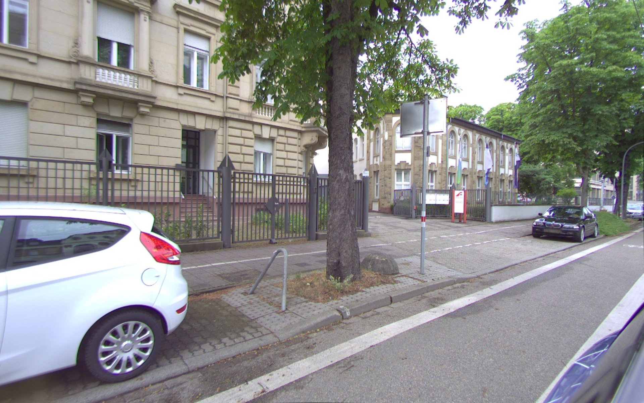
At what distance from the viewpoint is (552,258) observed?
8.93 m

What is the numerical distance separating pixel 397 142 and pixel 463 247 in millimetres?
16540

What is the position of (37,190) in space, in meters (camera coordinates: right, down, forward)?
(-9.03, -0.22, 10.72)

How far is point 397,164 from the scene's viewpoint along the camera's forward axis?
25670 millimetres

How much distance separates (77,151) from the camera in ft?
37.4

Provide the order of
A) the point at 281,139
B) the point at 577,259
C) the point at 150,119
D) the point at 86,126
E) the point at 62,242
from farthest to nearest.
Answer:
1. the point at 281,139
2. the point at 150,119
3. the point at 86,126
4. the point at 577,259
5. the point at 62,242

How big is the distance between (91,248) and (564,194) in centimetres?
4080

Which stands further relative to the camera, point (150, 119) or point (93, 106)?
point (150, 119)

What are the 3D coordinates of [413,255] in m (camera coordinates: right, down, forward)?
(2.54, 1.46, 8.81)

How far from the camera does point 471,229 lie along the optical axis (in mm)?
15453

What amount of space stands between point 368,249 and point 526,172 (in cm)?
4155

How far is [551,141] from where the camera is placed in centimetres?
1885

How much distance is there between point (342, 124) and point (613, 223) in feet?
65.3

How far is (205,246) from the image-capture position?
8189 mm

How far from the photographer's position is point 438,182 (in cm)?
2678

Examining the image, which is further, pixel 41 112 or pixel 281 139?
pixel 281 139

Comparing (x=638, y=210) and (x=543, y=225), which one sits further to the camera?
(x=638, y=210)

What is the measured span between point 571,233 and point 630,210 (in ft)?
74.0

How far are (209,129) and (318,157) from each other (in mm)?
27137

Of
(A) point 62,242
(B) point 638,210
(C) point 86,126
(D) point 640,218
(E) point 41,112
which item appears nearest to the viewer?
(A) point 62,242

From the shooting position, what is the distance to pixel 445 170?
27.2 metres

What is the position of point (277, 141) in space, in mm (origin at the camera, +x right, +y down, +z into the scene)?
(-1978, -2698, 16511)

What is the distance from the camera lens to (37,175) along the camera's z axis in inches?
421
